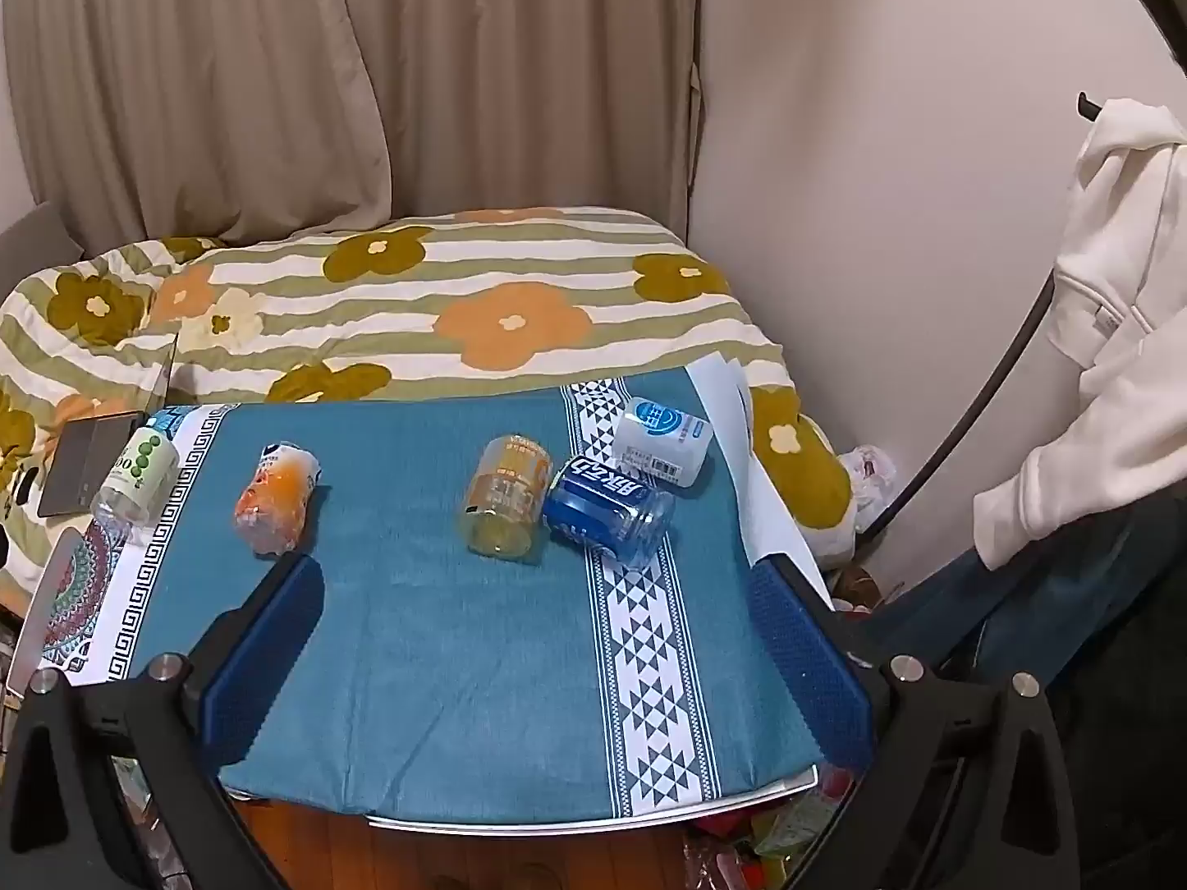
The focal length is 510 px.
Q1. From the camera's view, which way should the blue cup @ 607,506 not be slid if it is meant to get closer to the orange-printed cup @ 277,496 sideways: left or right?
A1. Right.

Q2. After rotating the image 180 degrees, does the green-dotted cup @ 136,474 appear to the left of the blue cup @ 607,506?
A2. No.

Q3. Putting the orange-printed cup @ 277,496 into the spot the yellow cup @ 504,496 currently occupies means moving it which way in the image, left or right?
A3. Right.

